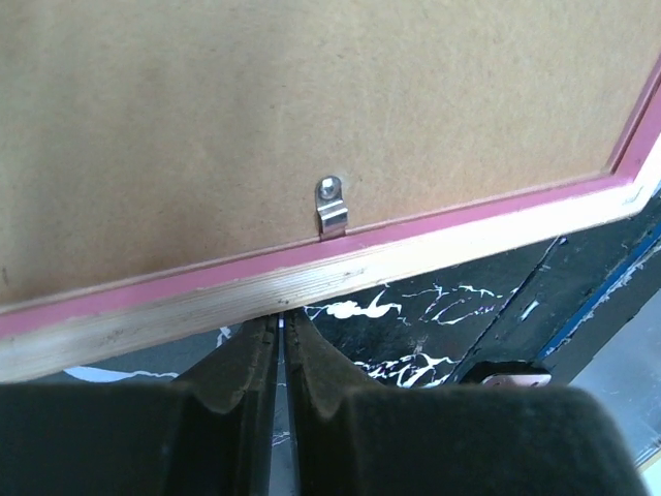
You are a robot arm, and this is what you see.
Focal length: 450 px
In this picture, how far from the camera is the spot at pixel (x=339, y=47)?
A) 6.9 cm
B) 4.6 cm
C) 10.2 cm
C) 10.2 cm
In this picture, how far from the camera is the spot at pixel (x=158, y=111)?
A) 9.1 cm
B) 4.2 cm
A) 9.1 cm
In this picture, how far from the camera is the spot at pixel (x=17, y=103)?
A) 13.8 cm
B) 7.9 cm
B) 7.9 cm
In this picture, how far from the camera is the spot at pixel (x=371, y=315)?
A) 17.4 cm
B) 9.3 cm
A) 17.4 cm
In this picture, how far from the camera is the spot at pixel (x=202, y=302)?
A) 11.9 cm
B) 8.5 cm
A) 11.9 cm
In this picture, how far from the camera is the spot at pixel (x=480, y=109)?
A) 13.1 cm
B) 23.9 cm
A) 13.1 cm
